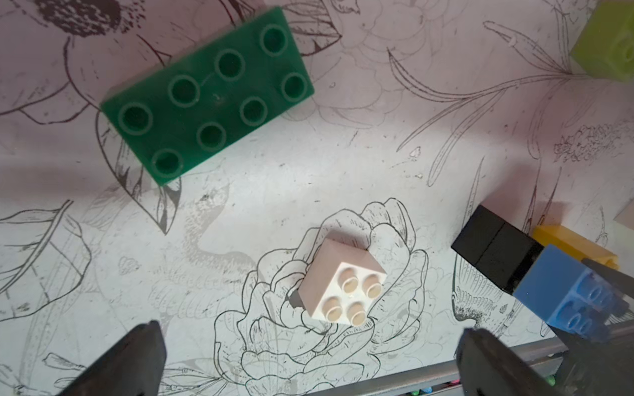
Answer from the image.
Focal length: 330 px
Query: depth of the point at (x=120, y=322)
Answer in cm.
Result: Roughly 15.2cm from the viewpoint.
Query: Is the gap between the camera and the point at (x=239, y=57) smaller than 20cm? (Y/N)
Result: Y.
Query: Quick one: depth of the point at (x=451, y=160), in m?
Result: Close to 0.188m.
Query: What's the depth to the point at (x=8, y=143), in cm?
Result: Somewhere near 10.8cm.
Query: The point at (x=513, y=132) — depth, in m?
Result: It's roughly 0.198m from the lens.
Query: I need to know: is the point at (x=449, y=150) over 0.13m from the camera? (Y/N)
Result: Y.
